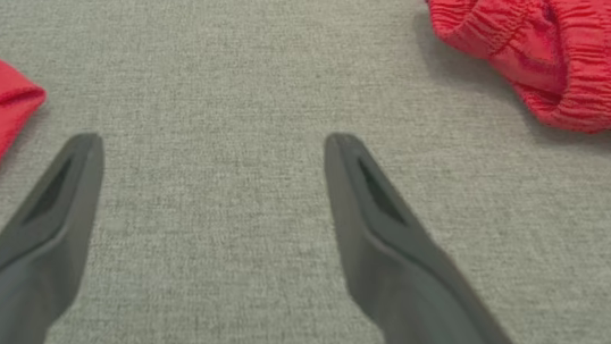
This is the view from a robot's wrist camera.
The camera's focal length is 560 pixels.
**Question:** What's the camera's distance to the surface at [100, 265]?
**Answer:** 0.166 metres

**Question:** i need the depth for the surface at [451, 65]
**Answer:** 0.246 metres

**Question:** Could you estimate how far the surface at [541, 123] is from the camera?
**Answer:** 0.225 metres

**Question:** Measure the surface at [100, 265] to the surface at [541, 123], straight line.
**Answer:** 0.168 metres

